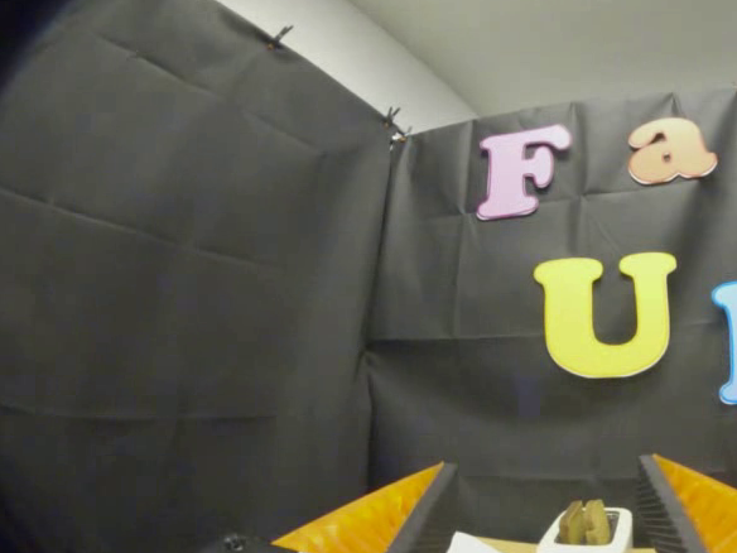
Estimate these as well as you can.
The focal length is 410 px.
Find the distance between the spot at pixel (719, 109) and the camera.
About 76cm.
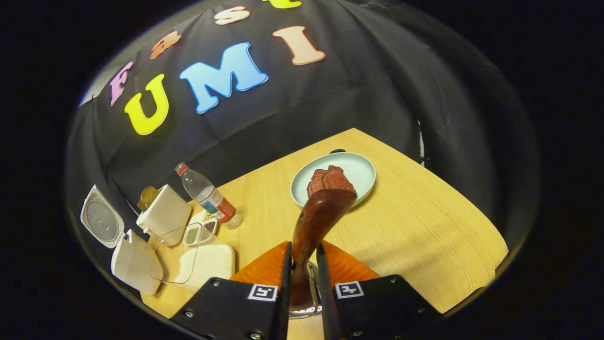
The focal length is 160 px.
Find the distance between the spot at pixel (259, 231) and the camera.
About 34cm.
